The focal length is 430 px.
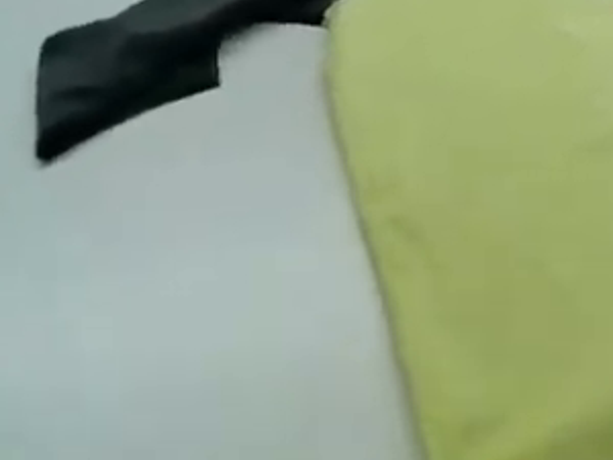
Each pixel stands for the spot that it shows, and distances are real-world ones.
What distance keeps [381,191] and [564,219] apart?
0.079m

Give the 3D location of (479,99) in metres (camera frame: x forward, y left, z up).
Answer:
(0.195, -0.081, 0.067)

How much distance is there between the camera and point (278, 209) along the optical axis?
6.58 inches

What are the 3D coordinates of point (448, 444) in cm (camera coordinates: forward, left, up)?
(11.7, -4.2, -6.7)

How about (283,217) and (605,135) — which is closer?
(283,217)

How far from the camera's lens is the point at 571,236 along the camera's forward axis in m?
0.154

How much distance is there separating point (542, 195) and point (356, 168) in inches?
3.17

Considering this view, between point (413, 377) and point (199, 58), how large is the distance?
7.38 inches

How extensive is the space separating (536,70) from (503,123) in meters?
0.059

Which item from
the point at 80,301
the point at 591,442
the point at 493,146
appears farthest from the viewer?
the point at 493,146

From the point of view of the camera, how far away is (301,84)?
20.3 cm

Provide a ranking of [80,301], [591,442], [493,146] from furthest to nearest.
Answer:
[493,146] > [80,301] > [591,442]

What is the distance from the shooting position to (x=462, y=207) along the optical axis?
162mm

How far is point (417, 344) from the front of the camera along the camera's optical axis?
0.136 m

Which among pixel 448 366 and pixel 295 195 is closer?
pixel 448 366

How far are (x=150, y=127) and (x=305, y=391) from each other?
14.1 centimetres

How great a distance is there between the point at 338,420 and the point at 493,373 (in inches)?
2.15

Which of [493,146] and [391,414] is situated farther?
[493,146]

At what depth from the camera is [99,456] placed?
12.4cm

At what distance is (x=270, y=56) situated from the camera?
8.52 inches

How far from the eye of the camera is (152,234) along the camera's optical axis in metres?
0.165

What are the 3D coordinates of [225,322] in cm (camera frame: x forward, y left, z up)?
(14.6, 2.9, -3.0)

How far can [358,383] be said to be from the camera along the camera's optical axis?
5.21 inches
